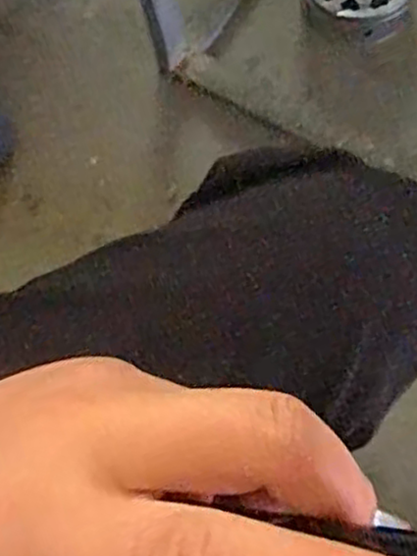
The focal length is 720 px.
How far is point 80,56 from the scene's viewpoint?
87.5cm

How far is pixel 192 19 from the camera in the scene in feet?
2.821

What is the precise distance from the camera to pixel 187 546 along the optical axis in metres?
0.122

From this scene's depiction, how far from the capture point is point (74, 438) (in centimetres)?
15.5

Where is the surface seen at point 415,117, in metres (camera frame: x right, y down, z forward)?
(0.243, -0.189, 0.823)

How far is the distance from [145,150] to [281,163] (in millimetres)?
485

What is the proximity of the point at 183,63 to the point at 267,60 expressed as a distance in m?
0.100

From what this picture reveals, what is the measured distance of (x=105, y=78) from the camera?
2.853 ft

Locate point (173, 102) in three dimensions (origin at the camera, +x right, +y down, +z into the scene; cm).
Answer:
(-4.2, -21.2, 85.2)

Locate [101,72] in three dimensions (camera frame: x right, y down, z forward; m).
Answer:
(-0.132, -0.255, 0.871)

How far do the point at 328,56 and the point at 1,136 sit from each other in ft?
1.285

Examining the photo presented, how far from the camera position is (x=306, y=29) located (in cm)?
83.1

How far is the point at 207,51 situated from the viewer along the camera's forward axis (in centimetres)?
85.2

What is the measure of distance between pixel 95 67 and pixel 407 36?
1.263ft

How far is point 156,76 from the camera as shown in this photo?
856mm

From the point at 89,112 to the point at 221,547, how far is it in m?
0.795

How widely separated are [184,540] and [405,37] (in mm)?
833

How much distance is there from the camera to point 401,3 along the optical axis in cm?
79.7
